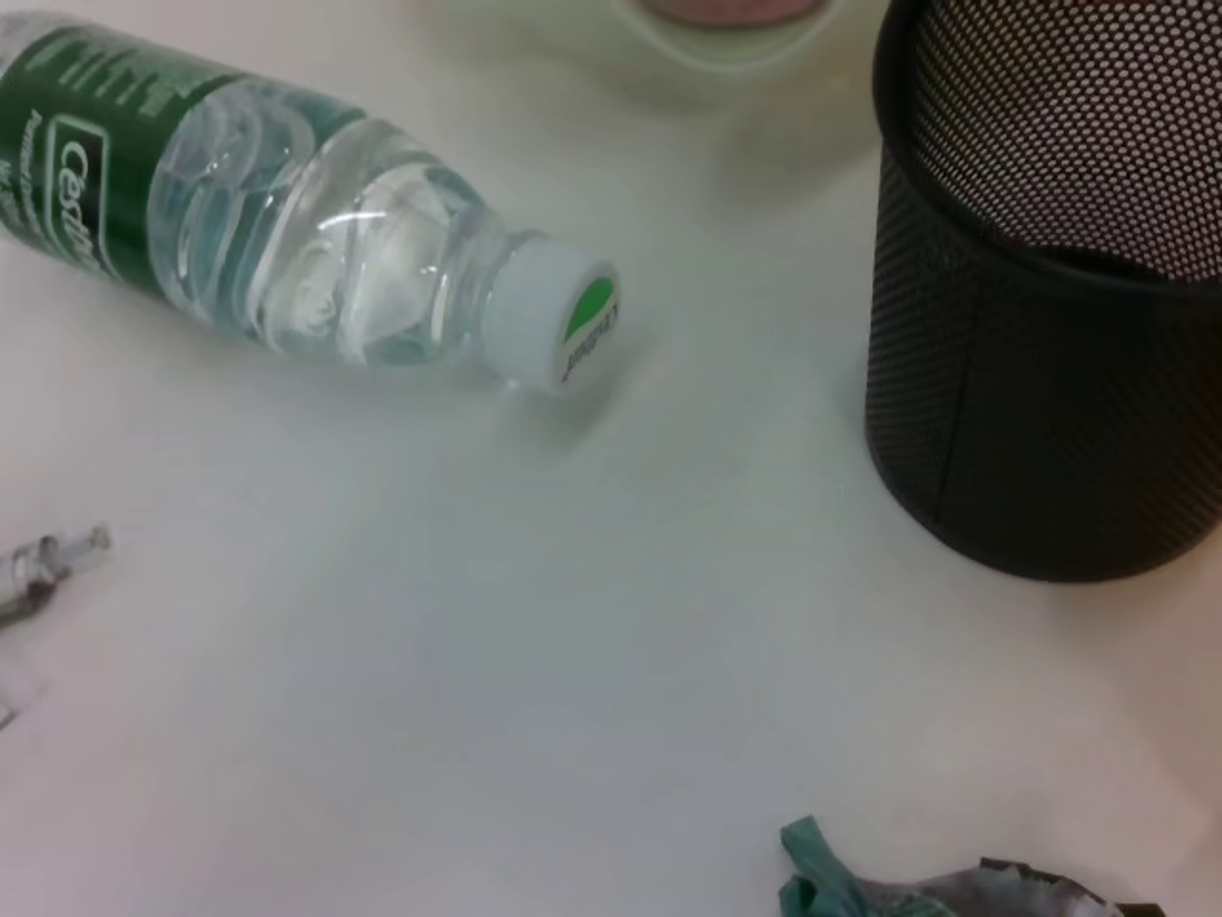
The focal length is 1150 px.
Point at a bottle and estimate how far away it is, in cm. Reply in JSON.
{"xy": [281, 214], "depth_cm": 24.7}
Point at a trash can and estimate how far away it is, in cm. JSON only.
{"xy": [1045, 392], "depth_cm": 18.0}
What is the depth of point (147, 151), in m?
0.255
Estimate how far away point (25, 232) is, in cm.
28.2
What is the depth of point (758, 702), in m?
0.235
